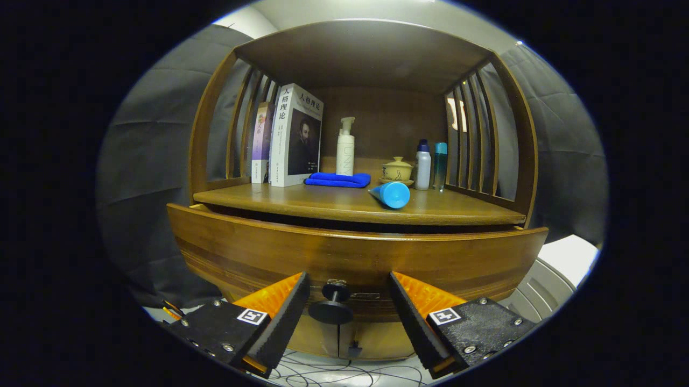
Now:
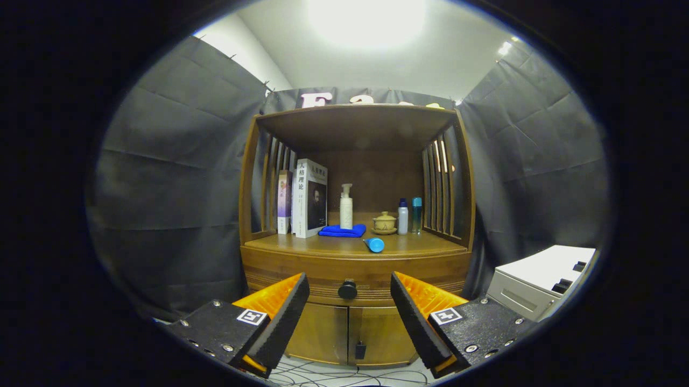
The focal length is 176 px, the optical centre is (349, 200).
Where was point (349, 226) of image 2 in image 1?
[348, 172]
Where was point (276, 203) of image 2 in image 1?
[251, 143]
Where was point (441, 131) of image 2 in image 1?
[474, 70]
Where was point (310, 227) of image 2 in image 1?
[292, 171]
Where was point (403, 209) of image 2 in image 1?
[424, 155]
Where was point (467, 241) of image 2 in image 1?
[526, 205]
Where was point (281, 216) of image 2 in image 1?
[256, 159]
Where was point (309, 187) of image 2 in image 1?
[294, 117]
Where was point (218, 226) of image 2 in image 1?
hidden
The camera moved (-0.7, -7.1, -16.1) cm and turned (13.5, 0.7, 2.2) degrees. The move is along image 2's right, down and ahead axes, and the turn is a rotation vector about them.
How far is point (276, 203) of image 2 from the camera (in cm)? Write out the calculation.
Match in image 1: (251, 143)
Lens distortion: too large to triangulate
Depth ≈ 54.9 cm
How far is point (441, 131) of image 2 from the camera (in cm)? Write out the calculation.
Match in image 1: (474, 70)
Lens distortion: too large to triangulate
Depth ≈ 46.0 cm
